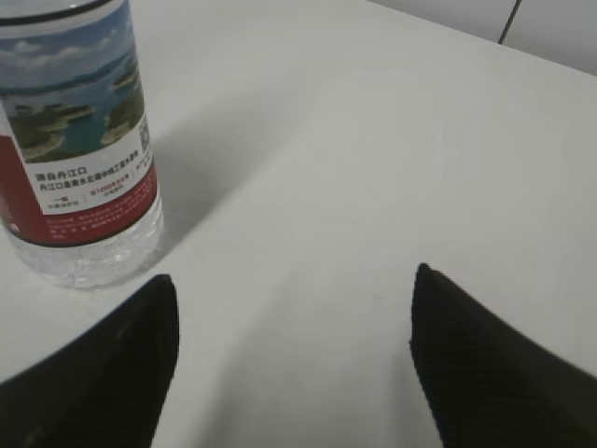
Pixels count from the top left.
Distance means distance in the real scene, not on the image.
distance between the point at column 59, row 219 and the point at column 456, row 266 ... 18.6 centimetres
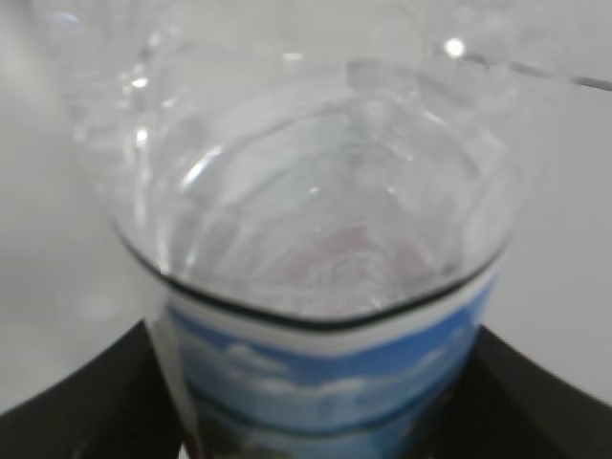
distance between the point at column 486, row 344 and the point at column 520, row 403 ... 1.9 centimetres
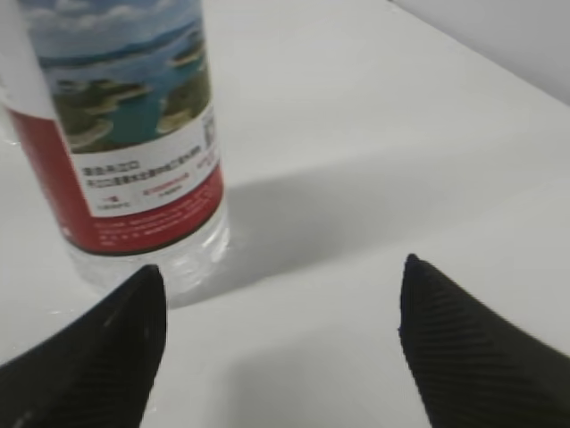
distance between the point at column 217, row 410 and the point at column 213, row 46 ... 32.1 centimetres
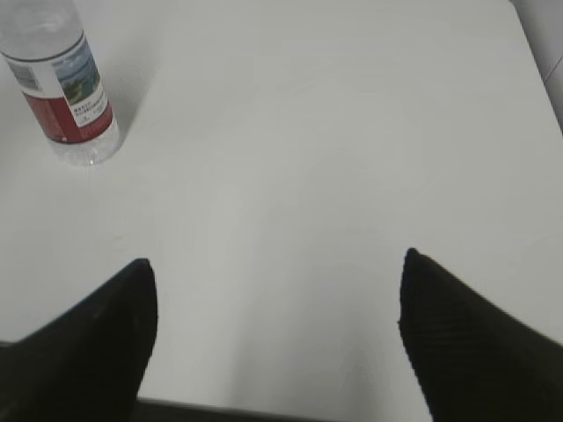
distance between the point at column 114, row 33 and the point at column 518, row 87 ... 50.7 centimetres
